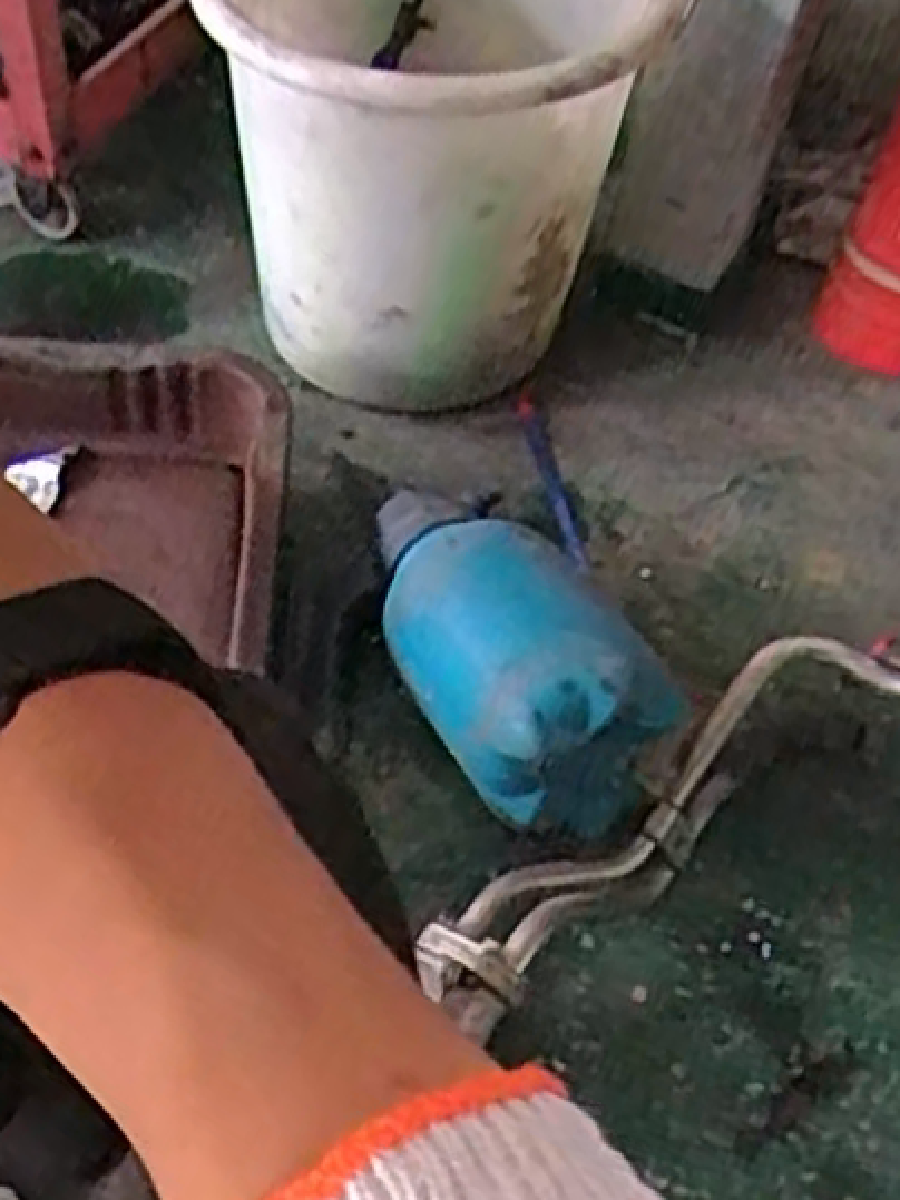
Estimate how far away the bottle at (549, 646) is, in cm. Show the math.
Edge pixels: (381, 506), (633, 803)
Physical size ≈ 24.0 cm
Apparent size = √((633 - 381)² + (803 - 506)²) = 390 px
Focal length ≈ 1340 px
Distance from the camera = focal length × physical size / apparent size = 1340 × 24.0 / 390 = 82.5 cm
